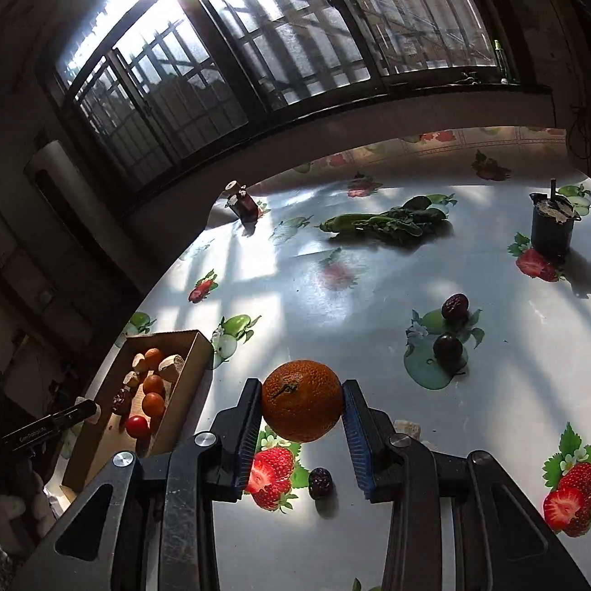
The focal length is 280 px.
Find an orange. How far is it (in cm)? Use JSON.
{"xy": [302, 394], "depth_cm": 10.6}
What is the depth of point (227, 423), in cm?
8.8
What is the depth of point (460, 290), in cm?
26.3
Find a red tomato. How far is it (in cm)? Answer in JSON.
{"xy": [137, 428], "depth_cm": 29.1}
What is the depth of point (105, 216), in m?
1.56
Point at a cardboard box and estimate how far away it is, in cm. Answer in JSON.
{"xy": [99, 440], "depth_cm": 33.6}
